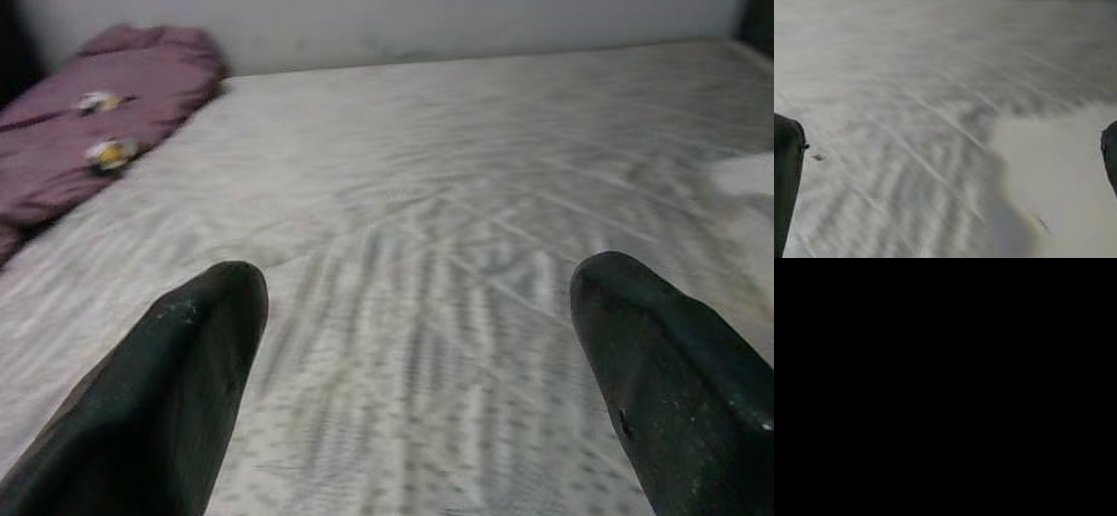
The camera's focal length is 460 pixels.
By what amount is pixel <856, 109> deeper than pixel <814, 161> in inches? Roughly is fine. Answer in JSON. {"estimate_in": 4}
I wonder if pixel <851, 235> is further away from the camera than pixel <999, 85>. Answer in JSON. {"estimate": false}
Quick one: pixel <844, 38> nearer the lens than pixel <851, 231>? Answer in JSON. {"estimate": false}
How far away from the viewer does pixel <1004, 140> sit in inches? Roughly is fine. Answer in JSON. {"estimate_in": 20}
